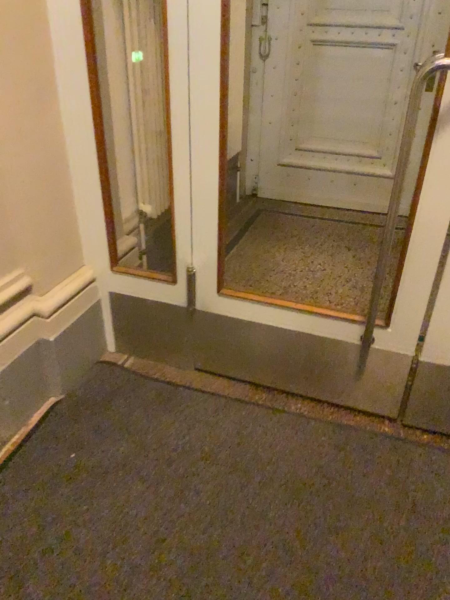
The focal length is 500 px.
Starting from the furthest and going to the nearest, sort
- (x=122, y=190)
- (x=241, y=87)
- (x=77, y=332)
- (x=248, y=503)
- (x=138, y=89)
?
1. (x=241, y=87)
2. (x=122, y=190)
3. (x=138, y=89)
4. (x=77, y=332)
5. (x=248, y=503)

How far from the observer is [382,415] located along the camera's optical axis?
1.88 m

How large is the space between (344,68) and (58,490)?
317 cm

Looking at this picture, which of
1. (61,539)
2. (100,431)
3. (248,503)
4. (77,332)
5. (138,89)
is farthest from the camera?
(138,89)

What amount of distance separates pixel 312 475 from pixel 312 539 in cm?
24

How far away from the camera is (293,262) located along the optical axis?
3.12 meters

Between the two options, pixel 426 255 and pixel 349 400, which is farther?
pixel 349 400

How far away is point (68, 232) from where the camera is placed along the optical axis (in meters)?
1.88

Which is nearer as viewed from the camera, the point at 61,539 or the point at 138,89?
the point at 61,539

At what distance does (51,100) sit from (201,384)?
47.1 inches

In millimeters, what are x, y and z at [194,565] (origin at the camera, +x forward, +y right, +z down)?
(1400, -83, 762)

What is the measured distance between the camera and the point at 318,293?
281 cm

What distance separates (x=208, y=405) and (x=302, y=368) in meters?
0.40

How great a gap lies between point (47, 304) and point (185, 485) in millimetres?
811

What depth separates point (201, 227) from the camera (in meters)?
1.77

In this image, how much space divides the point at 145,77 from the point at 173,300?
1074 millimetres

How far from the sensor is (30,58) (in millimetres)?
1555

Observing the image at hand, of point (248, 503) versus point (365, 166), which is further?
point (365, 166)

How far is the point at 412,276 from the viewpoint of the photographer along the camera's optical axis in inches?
61.8

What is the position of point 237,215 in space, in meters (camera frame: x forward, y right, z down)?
(3.77, 0.10, -0.59)

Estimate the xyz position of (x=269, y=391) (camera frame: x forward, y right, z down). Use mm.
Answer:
(2002, 183, 393)

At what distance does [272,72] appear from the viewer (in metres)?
3.61

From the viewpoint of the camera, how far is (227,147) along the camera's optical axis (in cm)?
370
